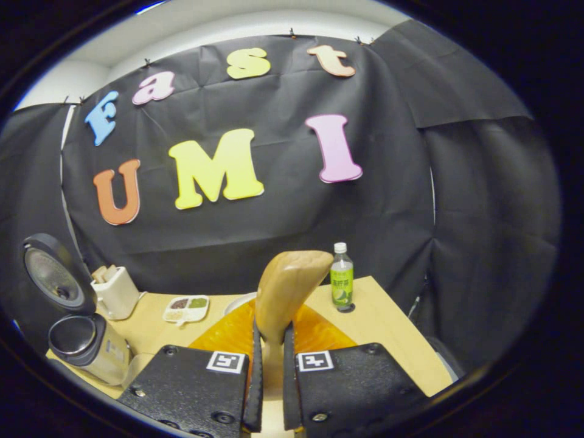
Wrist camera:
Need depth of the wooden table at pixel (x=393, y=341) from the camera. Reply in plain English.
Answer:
32.7 cm.
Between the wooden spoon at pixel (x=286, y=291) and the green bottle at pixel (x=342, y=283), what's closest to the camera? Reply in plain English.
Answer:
It's the wooden spoon.
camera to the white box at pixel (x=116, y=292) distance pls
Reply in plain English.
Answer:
That's 41.4 cm.
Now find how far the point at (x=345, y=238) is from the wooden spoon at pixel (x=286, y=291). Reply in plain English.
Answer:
About 70.9 cm apart.
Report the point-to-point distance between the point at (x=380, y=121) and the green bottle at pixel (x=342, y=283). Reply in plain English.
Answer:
Close to 73.2 cm.
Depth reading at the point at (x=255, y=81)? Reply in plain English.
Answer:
64.1 cm.
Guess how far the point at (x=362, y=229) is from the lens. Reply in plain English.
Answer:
76.1 cm, roughly.
